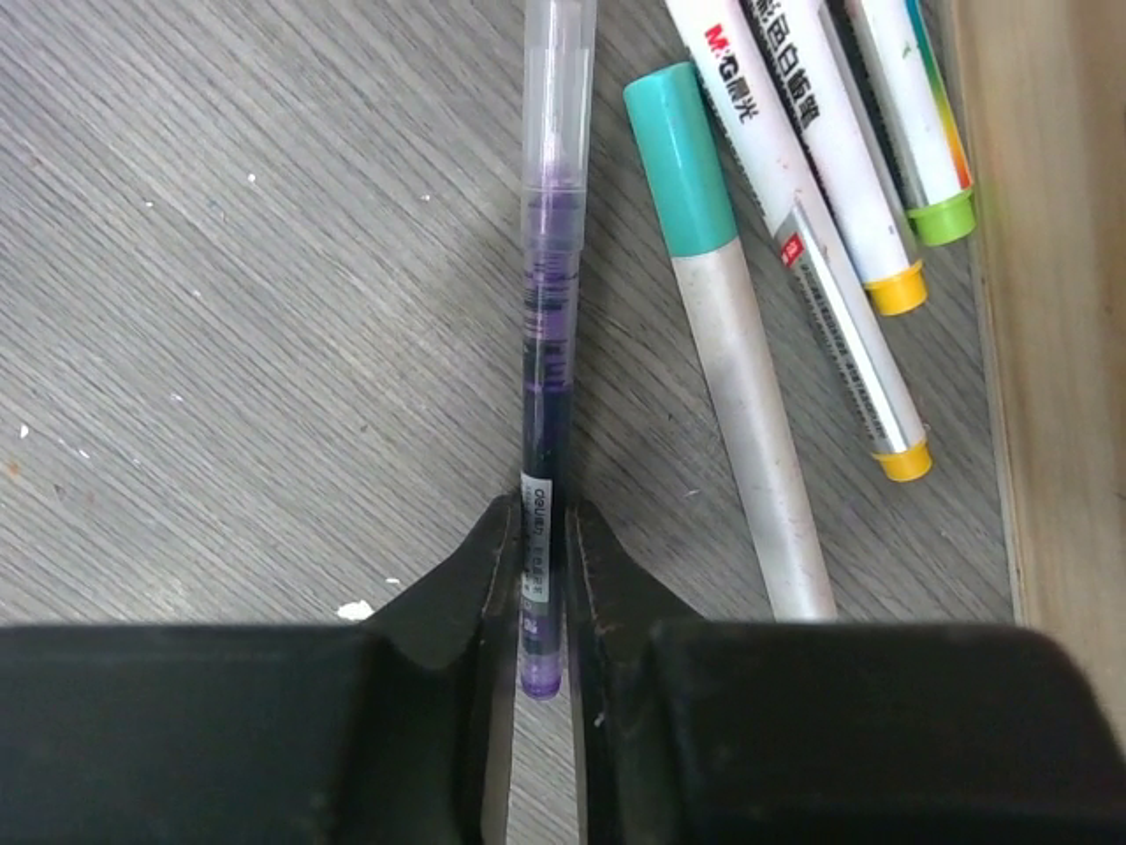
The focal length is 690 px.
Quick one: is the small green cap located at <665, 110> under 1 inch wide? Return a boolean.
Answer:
True
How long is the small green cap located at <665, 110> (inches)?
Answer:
That's around 1.2 inches.
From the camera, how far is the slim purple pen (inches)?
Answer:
I'd say 4.9 inches.
